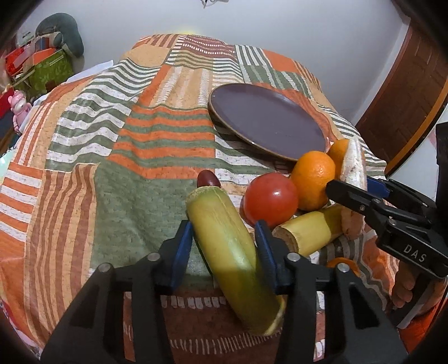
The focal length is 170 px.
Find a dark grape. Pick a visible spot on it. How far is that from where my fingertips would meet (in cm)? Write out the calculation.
Where the fingertips would meet: at (224, 225), depth ≈ 13.1 cm
Dark grape: at (207, 177), depth ≈ 15.1 cm
Ahead = object depth - fingertip depth = 15.1 - 13.1 = 2.0 cm
Right of the fingertips ≈ -1.5 cm
Down from the fingertips ≈ -3.7 cm
Total distance = sqrt(ahead^2 + right^2 + down^2) = sqrt(2.0^2 + (-1.5)^2 + (-3.7)^2) = 4.5 cm
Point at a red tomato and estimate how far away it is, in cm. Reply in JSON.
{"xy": [270, 200], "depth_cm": 13.0}
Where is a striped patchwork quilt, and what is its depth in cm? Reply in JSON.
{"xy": [126, 139], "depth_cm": 16.7}
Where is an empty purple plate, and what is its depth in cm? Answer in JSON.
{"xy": [268, 120], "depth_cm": 24.8}
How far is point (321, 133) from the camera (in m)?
0.252
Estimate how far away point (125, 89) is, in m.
0.219
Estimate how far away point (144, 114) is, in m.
0.196
